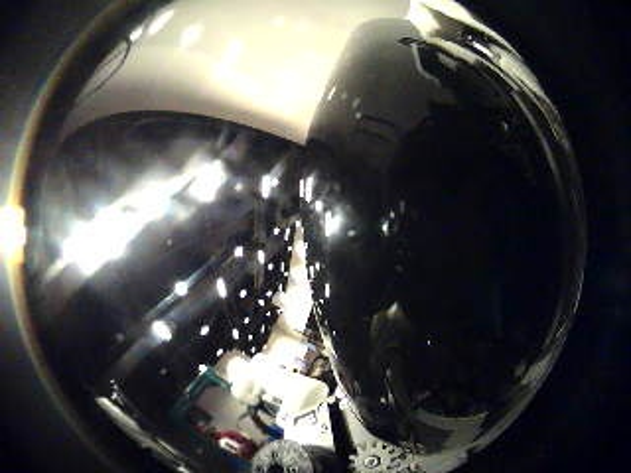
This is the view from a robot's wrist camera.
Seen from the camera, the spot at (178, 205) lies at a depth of 7.2 ft.
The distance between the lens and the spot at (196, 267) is 8.9 ft.
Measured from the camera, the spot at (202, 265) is 9.3 ft away.
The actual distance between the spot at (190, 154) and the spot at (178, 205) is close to 3.4 ft.
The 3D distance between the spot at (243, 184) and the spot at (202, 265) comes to 7.1 ft.
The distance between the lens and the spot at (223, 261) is 11.1 ft.
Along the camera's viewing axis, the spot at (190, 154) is 7.1 ft out.
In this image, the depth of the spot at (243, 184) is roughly 11.2 ft.
